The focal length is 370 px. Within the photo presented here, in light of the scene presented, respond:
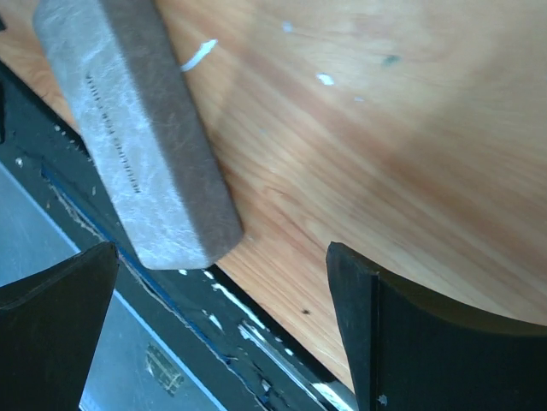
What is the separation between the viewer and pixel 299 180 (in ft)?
0.574

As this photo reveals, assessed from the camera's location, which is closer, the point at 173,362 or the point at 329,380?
the point at 329,380

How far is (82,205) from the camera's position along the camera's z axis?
312 millimetres

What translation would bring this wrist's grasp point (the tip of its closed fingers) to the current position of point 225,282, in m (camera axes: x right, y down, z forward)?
(-0.011, 0.032, 0.093)

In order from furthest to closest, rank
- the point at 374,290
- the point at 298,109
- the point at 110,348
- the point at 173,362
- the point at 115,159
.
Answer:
the point at 110,348 > the point at 173,362 > the point at 115,159 > the point at 298,109 > the point at 374,290

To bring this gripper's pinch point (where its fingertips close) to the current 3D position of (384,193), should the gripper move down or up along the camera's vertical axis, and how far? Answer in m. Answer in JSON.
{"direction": "up", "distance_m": 0.024}

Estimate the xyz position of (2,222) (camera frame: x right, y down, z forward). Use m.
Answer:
(-0.371, 0.023, 0.463)

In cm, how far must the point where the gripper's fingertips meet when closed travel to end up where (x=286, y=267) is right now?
6.3

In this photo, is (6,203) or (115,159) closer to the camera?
(115,159)

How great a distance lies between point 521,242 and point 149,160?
156 millimetres

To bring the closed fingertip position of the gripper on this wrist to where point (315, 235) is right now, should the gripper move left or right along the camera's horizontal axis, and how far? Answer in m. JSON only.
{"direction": "right", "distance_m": 0.042}

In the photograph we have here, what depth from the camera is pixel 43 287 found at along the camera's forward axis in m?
0.088

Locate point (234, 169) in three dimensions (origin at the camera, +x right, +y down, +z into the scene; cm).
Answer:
(-2.1, -1.9, 19.4)

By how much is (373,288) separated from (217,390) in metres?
0.244

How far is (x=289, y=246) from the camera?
0.638 ft

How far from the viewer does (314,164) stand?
167mm

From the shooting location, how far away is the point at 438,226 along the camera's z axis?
0.148m

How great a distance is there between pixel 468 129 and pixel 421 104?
0.057ft

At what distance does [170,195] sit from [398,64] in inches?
4.48

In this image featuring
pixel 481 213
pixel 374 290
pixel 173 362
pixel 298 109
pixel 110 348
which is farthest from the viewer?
pixel 110 348

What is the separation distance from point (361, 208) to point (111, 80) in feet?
0.429

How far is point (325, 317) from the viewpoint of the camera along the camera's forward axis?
20.1 cm

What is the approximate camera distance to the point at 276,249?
0.201 m

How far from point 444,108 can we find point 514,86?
19 millimetres

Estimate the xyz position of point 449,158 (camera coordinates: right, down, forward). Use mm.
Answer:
(62, -17, 137)

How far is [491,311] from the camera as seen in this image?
0.150 meters
